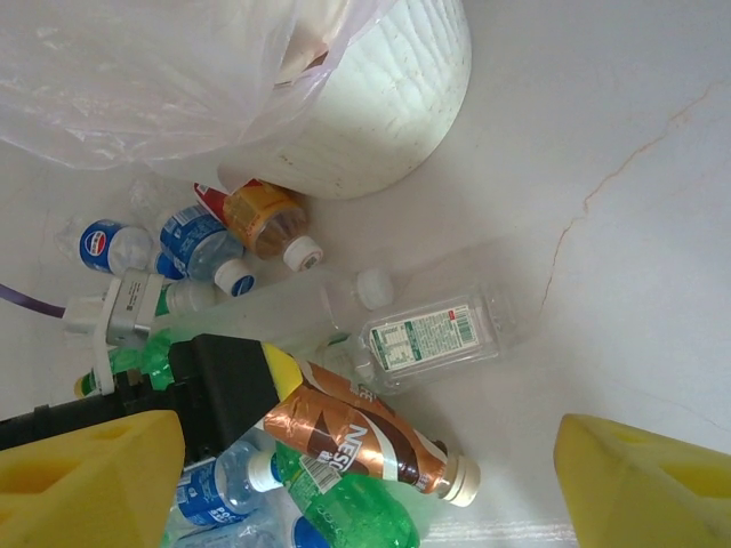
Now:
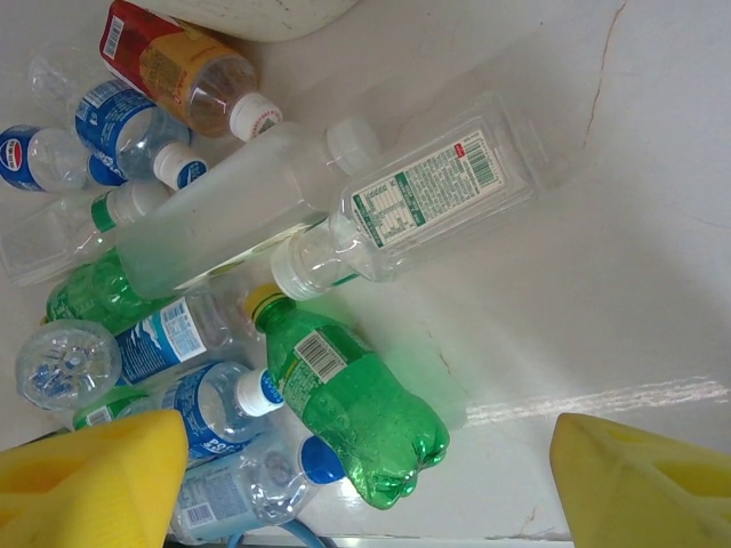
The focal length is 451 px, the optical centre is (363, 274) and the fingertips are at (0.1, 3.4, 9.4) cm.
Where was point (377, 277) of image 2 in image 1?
[380, 391]
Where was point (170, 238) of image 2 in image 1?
[218, 332]
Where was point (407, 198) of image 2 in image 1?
[411, 339]
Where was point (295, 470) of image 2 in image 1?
[284, 547]
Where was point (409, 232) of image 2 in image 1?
[409, 363]
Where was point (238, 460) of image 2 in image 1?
[237, 530]
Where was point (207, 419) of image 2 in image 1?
[219, 488]
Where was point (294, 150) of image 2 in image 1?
[332, 286]
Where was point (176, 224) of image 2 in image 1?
[226, 323]
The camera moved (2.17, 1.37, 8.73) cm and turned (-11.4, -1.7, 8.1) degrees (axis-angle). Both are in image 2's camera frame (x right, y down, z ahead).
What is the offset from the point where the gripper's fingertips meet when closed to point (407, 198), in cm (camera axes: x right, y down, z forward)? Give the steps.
In image 1: (411, 339)
Lens distortion: small
Without the rotation = (411, 339) rotated by (11.4, 1.7, -8.1) degrees = (427, 241)
Parallax in y = 241 - 198 = 43 px
Pixels from centre = 241 - 274 = -33 px
Depth = (focal length * move down - pixels from centre * move ahead) / parallax = (451 * 1.37 - (-33) * 8.73) / 43 = (617.87 - (-288.09)) / 43 = 905.96 / 43 = 21.1 cm
Right of the camera = (x - centre x) * depth / focal length = (407 - 363) * 21.1 / 451 = 2.1 cm
Down from the camera = (y - centre y) * depth / focal length = (198 - 274) * 21.1 / 451 = -3.6 cm
From the fingertips = (right, down, depth) - fingertips = (2.1, -3.6, 21.1) - (0.1, 3.4, 9.4) = (2.0, -7.0, 11.7) cm
Between the fingers? no
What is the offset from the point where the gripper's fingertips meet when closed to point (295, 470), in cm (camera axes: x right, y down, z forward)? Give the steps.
In image 1: (284, 547)
Lens distortion: small
Without the rotation = (284, 547) rotated by (11.4, 1.7, -8.1) degrees = (334, 442)
Parallax in x = 334 - 295 = 39 px
Pixels from centre = 334 - 363 = -29 px
Depth = (focal length * move right - pixels from centre * move ahead) / parallax = (451 * 2.17 - (-29) * 8.73) / 39 = (978.67 - (-253.17)) / 39 = 1231.84 / 39 = 31.6 cm
Right of the camera ≈ -4.8 cm
Down from the camera ≈ 13.9 cm
From the fingertips = (right, down, depth) - fingertips = (-4.8, 13.9, 31.6) - (0.1, 3.4, 9.4) = (-4.9, 10.5, 22.2) cm
Between the fingers? no
